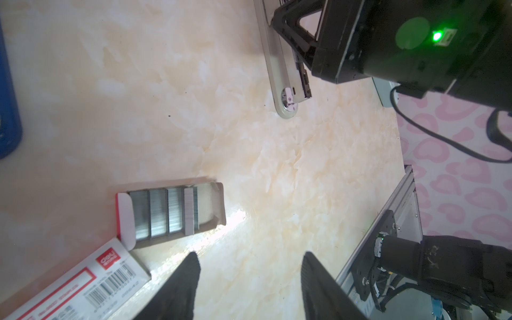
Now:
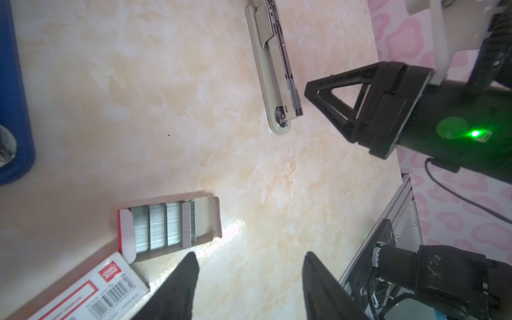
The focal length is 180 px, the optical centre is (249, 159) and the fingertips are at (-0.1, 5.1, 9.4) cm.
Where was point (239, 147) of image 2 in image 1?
[243, 131]
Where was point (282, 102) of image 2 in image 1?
[290, 83]
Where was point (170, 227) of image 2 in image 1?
[171, 214]
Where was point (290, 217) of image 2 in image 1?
[294, 206]
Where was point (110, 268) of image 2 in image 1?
[108, 255]
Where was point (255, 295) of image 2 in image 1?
[259, 283]
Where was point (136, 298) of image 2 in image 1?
[137, 286]
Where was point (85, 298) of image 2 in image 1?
[82, 286]
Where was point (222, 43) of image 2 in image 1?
[225, 19]
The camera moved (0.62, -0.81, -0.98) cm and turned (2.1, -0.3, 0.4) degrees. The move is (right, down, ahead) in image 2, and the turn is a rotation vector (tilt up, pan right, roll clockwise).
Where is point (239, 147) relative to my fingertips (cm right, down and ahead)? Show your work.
Match in image 1: (243, 131)
Lens distortion: small
With the camera's turn undone = (243, 131) rotated by (-2.1, 0.3, -0.4) degrees = (244, 138)
Parallax in y = 138 - 147 = -9 px, too small to triangulate
Depth ≈ 20.7 cm
Right of the camera = (x - centre x) · depth / focal length = (239 - 249) · 20.7 / 180 = -1.1 cm
Down from the camera = (y - centre y) · depth / focal length = (147 - 159) · 20.7 / 180 = -1.4 cm
From the fingertips = (right, down, depth) - fingertips = (-1.1, -1.4, 20.7) - (-0.1, 5.1, 9.4) = (-1.0, -6.5, 11.3) cm
Between the fingers? no
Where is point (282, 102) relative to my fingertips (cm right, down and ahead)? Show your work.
Match in image 1: (290, 83)
Lens distortion: small, but non-square pixels can throw off triangulation
Depth ≈ 23.4 cm
Right of the camera ≈ 4.3 cm
Down from the camera ≈ -6.9 cm
From the fingertips = (right, down, depth) - fingertips = (4.3, -6.9, 23.4) - (-0.1, 5.1, 9.4) = (4.4, -12.0, 14.0) cm
Between the fingers? no
